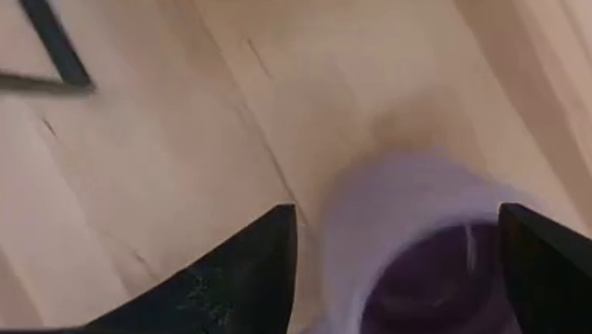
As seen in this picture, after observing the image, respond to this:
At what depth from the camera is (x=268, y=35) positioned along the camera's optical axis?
0.24 meters

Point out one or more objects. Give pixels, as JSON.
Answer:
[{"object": "lilac mug", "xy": [430, 281]}]

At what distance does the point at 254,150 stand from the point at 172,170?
0.130ft

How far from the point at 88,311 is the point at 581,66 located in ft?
0.88

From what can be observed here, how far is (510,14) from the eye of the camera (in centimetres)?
23.3

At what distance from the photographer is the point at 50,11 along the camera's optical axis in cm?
23.8

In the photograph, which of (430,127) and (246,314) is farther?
(430,127)

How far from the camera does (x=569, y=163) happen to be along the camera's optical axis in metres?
0.24

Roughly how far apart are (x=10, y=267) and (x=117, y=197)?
0.06 metres

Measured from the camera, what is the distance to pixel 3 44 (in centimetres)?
24.0

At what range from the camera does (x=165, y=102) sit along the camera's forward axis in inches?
9.54

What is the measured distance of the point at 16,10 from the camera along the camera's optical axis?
0.24 m

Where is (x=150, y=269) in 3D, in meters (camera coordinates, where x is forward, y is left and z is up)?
(0.252, 0.068, -0.048)

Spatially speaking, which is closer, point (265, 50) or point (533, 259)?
point (533, 259)

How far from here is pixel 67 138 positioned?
0.803 ft

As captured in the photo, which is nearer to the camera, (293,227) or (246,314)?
(246,314)

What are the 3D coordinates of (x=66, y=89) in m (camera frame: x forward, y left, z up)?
(0.242, 0.104, 0.036)

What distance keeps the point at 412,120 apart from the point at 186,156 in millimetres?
109
